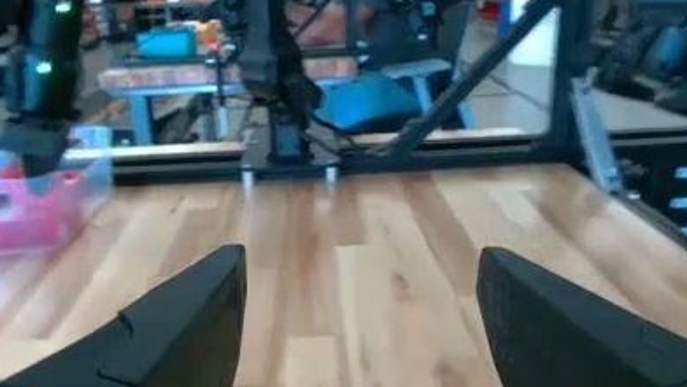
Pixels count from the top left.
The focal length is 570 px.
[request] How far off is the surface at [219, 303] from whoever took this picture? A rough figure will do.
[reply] around 8 cm
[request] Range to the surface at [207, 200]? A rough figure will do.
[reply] around 68 cm
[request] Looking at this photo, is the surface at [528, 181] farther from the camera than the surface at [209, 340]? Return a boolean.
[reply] true
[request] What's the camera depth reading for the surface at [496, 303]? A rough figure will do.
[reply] around 10 cm
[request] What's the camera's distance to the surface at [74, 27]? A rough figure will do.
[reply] around 51 cm
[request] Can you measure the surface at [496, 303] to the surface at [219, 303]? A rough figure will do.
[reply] around 5 cm
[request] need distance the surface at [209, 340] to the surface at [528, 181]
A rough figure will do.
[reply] around 67 cm
